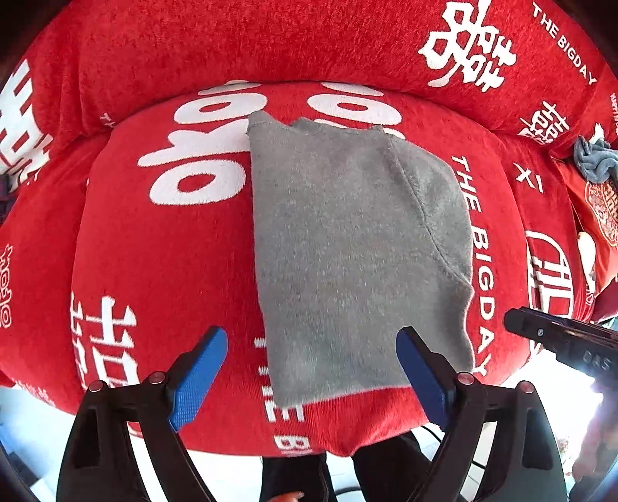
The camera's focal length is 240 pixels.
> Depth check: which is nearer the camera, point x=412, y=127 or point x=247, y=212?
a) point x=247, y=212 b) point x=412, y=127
a)
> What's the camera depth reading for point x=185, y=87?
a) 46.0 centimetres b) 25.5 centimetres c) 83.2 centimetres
b)
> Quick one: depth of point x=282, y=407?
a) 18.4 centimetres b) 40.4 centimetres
a)
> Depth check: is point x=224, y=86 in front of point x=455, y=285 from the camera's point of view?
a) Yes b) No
b)
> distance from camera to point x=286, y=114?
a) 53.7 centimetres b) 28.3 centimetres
b)
